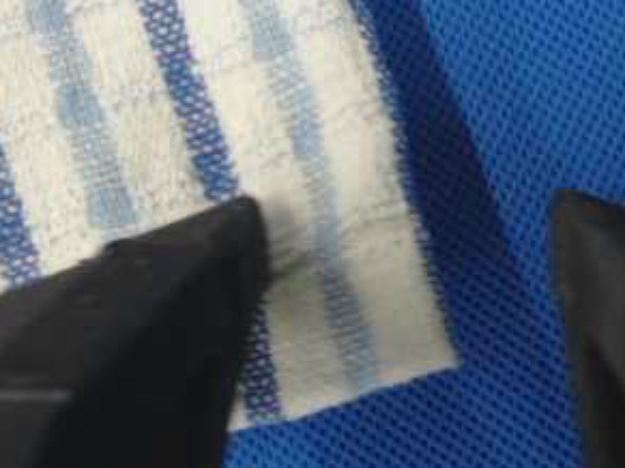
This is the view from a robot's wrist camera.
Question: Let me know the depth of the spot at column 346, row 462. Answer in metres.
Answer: 0.17 metres

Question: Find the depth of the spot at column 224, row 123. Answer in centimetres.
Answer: 16 centimetres

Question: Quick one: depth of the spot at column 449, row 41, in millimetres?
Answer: 168 millimetres

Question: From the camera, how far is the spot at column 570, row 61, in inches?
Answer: 7 inches

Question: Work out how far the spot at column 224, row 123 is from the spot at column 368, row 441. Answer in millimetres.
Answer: 41 millimetres

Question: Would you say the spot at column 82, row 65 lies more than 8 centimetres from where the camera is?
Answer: yes

